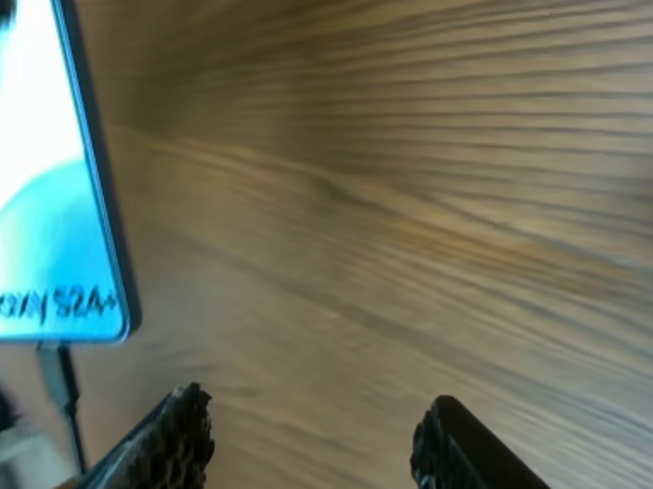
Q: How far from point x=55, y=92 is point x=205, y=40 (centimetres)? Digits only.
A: 22.8
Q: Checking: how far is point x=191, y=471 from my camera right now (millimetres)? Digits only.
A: 83
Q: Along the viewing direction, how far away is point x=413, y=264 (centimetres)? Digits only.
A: 27.9
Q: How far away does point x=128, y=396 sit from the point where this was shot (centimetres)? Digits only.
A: 52.3
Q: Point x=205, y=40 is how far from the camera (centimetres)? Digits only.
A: 35.5
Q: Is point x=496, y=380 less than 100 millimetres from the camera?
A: nope
